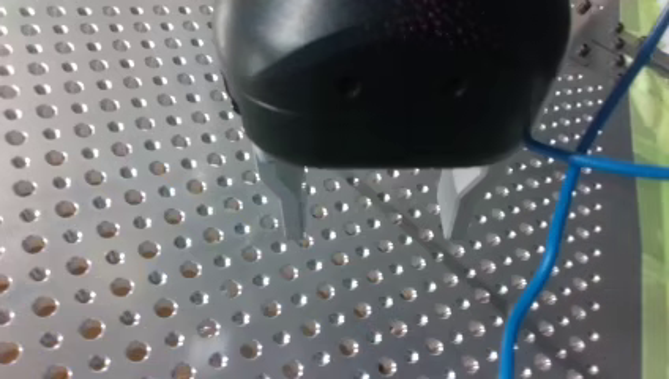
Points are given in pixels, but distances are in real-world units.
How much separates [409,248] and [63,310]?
0.540 feet

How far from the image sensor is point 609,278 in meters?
0.299

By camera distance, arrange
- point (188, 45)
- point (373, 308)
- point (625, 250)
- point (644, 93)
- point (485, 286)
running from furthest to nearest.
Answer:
point (644, 93), point (625, 250), point (188, 45), point (485, 286), point (373, 308)

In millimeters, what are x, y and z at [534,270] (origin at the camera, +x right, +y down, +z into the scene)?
(114, 39, 282)

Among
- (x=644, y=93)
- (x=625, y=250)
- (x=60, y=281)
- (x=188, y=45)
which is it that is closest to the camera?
(x=60, y=281)

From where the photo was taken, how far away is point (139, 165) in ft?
0.771

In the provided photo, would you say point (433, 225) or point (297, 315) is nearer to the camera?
point (297, 315)

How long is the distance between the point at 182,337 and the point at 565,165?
280 millimetres

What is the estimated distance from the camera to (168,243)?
0.719ft

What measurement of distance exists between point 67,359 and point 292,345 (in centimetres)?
8.8

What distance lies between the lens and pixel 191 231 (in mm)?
226

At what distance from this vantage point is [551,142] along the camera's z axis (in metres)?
0.352

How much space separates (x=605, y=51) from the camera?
17.72 inches

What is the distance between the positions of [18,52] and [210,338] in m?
0.179

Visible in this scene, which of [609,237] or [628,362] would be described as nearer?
[628,362]

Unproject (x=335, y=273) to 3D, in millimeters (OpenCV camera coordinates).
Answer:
(-2, 35, 239)

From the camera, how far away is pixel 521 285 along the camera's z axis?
27.5 cm

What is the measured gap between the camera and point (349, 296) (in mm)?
235

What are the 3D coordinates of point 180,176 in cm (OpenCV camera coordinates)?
(-7.9, -1.4, 23.9)

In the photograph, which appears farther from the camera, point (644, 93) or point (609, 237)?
point (644, 93)

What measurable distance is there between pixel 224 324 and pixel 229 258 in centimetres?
3.2

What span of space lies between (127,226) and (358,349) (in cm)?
12.0

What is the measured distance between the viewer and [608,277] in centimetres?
29.9
